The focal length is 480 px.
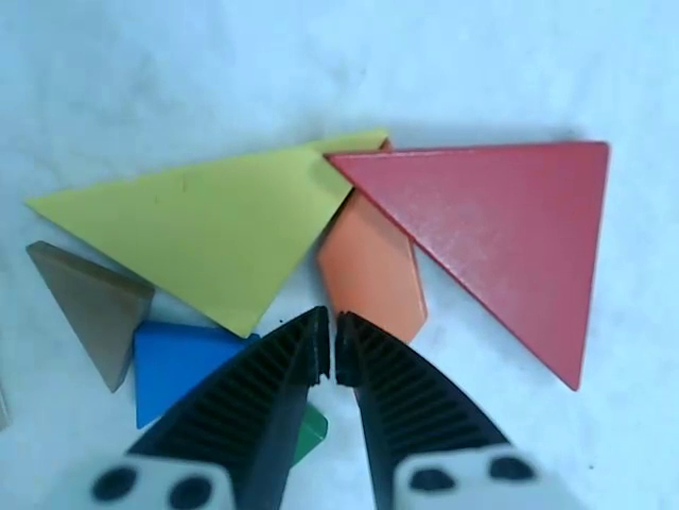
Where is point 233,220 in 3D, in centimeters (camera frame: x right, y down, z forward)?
(-2.6, -0.7, 12.6)

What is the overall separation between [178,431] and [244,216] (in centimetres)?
5.6

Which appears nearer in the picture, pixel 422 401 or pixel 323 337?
pixel 422 401

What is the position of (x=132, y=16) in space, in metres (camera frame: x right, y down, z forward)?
(-0.050, -0.057, 0.119)

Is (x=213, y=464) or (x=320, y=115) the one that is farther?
(x=320, y=115)

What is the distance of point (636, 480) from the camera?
155 mm

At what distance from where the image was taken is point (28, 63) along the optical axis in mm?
125

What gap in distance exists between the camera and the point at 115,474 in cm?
7.5

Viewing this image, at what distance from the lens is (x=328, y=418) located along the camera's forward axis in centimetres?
15.5

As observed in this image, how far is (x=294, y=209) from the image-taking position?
0.404ft

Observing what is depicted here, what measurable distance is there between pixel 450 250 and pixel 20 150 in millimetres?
119

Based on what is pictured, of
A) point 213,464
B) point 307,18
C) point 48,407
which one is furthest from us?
point 48,407

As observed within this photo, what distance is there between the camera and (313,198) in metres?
0.122

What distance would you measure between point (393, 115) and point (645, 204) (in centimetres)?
7.1

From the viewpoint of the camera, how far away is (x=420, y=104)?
12.1 centimetres

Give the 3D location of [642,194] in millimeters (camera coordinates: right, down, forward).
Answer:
(81, -14, 127)

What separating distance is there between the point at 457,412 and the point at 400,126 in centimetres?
7.0

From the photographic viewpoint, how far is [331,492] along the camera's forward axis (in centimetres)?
16.6

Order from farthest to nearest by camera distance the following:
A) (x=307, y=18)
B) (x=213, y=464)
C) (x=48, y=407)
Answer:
1. (x=48, y=407)
2. (x=307, y=18)
3. (x=213, y=464)

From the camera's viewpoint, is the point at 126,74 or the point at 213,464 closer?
the point at 213,464

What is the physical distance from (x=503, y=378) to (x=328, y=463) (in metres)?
0.064

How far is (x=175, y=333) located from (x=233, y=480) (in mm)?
68

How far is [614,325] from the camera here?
13.9 cm
